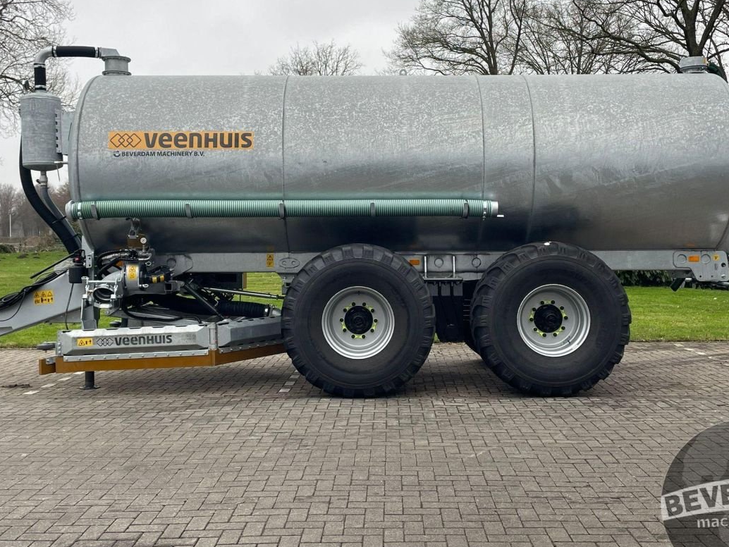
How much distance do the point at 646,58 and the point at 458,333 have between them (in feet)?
57.2

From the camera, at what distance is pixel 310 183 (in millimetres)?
7652

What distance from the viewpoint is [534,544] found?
13.4 ft

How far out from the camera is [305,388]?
8271mm

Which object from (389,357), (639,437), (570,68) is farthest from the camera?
(570,68)

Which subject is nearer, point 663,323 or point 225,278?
point 225,278

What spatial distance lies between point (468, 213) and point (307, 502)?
373 cm

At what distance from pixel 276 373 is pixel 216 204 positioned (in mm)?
2479

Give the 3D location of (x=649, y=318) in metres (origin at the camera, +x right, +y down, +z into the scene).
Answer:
(5.10, 0.80, 14.04)

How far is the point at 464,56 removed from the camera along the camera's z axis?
103 feet

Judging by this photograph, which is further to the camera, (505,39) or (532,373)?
(505,39)

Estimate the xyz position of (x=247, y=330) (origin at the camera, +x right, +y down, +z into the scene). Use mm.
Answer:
(-1177, 571, 7993)

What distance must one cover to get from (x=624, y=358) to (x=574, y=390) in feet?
9.28

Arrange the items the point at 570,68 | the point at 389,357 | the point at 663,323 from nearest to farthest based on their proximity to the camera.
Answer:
1. the point at 389,357
2. the point at 663,323
3. the point at 570,68

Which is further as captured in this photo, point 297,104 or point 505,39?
point 505,39

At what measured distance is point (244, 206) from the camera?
7619 millimetres

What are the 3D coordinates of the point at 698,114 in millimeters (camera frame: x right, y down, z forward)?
(3304, -1573, 7694)

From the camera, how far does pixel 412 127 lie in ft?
25.2

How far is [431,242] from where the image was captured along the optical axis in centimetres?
802

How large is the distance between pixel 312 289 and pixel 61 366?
101 inches

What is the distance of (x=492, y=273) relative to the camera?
301 inches

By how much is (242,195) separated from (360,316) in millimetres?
1654

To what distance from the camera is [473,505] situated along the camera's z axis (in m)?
4.65
